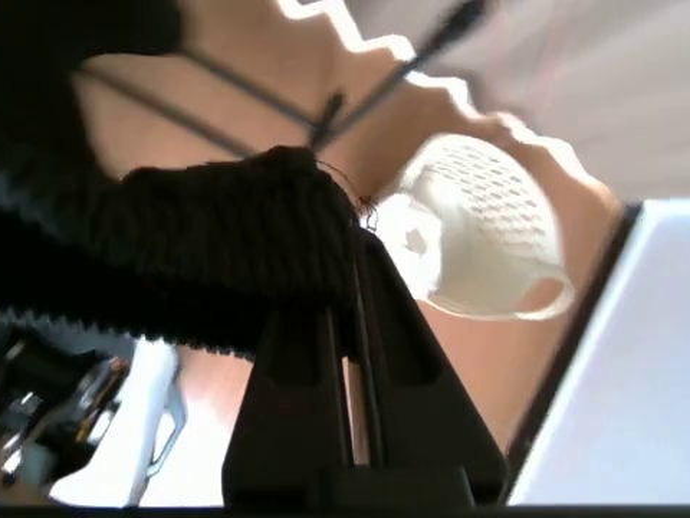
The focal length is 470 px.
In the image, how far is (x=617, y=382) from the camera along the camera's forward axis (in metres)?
1.32

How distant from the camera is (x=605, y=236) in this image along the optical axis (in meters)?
1.56

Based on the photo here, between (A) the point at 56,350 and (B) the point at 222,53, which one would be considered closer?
(A) the point at 56,350

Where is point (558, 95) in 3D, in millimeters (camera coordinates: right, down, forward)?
(523, -402, 1192)

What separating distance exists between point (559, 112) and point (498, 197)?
27.0 centimetres

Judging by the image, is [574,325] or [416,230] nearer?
[416,230]

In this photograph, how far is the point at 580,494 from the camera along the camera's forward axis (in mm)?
1258

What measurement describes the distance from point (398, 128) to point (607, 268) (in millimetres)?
789

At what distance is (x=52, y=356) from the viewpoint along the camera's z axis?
0.92 meters

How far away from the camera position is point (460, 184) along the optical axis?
132.2cm

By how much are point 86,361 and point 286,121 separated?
0.79m

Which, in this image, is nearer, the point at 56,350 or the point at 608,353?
the point at 56,350

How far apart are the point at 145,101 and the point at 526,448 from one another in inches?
58.49

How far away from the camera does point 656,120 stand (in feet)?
3.71

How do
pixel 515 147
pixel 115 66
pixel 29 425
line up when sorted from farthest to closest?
1. pixel 515 147
2. pixel 115 66
3. pixel 29 425

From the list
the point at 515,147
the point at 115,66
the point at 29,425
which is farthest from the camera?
the point at 515,147

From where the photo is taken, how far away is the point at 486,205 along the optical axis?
1311mm

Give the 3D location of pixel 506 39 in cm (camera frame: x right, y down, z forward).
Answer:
(36.4, -49.7, 108.6)

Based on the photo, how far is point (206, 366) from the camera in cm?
120.0

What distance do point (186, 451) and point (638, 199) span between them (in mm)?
1536

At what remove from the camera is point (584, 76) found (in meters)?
1.08

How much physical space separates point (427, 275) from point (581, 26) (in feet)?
1.90

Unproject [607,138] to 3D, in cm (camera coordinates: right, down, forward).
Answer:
(69.1, -31.8, 129.1)
